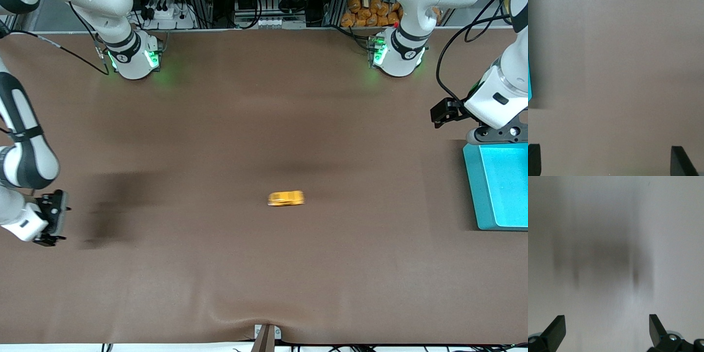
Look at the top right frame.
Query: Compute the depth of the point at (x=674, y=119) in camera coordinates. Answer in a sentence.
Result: It's about 0.616 m away.
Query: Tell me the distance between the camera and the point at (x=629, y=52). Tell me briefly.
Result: Close to 0.566 m.
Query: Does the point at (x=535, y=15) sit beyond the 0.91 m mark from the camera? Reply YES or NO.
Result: NO
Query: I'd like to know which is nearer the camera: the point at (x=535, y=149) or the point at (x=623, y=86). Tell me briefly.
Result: Closer: the point at (x=535, y=149)
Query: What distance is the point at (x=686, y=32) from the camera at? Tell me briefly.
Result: Somewhere near 0.533 m.
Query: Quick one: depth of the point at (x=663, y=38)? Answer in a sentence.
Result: The camera is 0.544 m from the point at (x=663, y=38).
